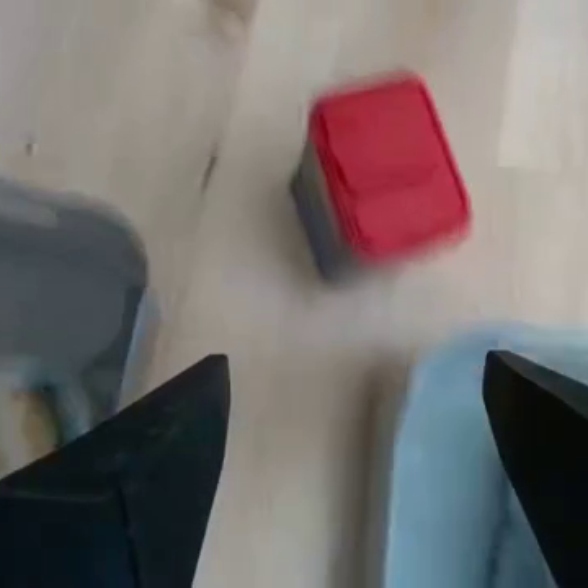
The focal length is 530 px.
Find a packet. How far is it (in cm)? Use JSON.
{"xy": [384, 172], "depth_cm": 16.9}
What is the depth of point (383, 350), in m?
0.261
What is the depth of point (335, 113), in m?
0.171
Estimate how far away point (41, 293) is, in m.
0.247
